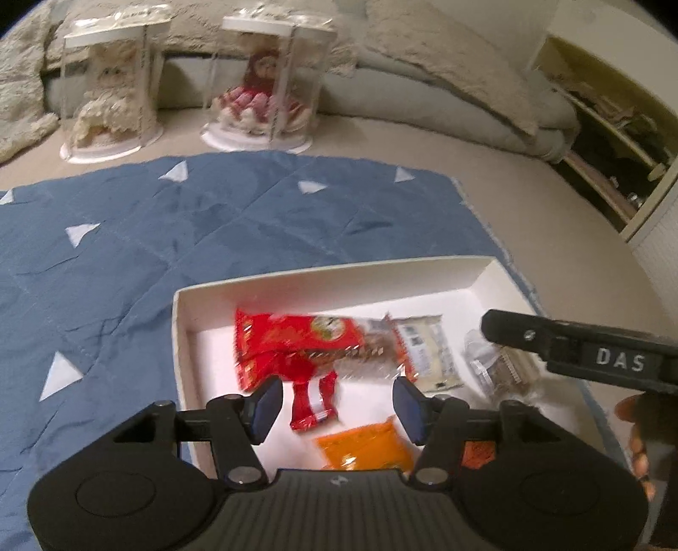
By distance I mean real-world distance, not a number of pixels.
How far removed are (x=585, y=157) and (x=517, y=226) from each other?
99.9 centimetres

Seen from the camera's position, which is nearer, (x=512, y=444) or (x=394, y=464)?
(x=512, y=444)

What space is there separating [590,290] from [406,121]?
617mm

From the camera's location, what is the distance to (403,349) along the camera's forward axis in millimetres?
249

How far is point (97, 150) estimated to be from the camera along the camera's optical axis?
1.107 feet

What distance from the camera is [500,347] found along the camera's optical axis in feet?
0.861

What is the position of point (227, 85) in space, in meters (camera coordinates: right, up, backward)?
(-0.187, 0.379, -0.413)

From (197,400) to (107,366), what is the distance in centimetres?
8.0

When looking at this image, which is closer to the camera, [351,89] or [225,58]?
[225,58]

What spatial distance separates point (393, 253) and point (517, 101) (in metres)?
0.927

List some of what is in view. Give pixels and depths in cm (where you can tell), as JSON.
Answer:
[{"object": "small red packet", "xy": [312, 399], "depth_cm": 22.0}, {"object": "larger red packet", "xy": [297, 335], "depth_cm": 22.2}, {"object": "white box", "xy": [487, 271], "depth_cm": 33.4}, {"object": "blue quilted mat", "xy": [170, 221], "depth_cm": 27.9}, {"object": "clear-windowed snack bar", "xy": [365, 354]}, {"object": "orange packet", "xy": [367, 445], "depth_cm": 18.6}]

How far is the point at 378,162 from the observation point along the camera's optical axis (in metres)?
0.461

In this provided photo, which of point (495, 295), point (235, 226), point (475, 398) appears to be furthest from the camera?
point (495, 295)

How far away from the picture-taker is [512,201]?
0.622 meters

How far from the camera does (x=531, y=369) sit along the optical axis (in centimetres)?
25.8

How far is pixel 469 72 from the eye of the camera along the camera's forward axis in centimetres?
67.0

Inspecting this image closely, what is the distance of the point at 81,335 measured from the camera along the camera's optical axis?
0.627 ft

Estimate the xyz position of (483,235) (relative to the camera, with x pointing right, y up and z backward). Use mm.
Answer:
(225, 115, -444)
